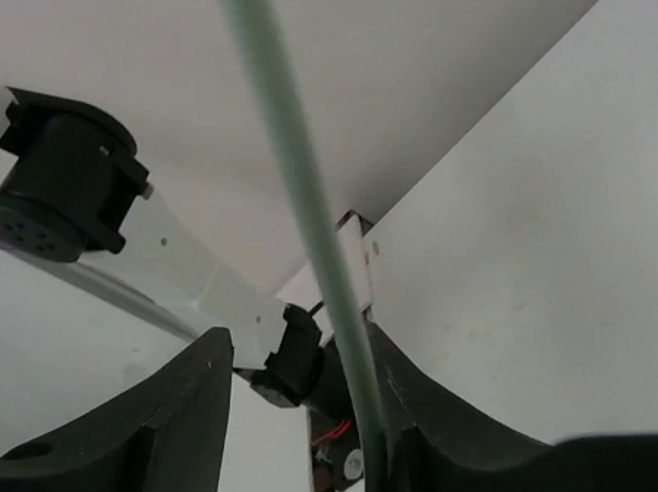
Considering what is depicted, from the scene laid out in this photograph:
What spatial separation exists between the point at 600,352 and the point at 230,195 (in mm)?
545

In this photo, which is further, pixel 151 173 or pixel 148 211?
pixel 151 173

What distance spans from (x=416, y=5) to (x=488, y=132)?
179 mm

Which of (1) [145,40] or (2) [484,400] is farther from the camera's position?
(1) [145,40]

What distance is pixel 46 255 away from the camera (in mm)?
378

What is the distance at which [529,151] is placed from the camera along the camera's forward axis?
59.0 centimetres

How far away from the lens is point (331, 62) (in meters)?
0.73

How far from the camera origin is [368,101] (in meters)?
0.76

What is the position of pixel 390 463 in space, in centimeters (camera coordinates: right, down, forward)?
(0.9, 3.1, 8.2)

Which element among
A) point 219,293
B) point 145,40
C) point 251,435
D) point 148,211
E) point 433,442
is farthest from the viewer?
point 251,435

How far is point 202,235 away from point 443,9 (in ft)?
1.47

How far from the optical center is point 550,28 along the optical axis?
72.5 cm

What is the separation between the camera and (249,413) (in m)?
0.79

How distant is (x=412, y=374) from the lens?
4.13 inches

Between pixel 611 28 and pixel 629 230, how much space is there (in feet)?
0.83

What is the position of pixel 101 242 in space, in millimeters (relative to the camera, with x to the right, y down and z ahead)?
(-147, -2, 371)

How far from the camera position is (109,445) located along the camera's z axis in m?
0.07

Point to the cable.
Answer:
(283, 125)
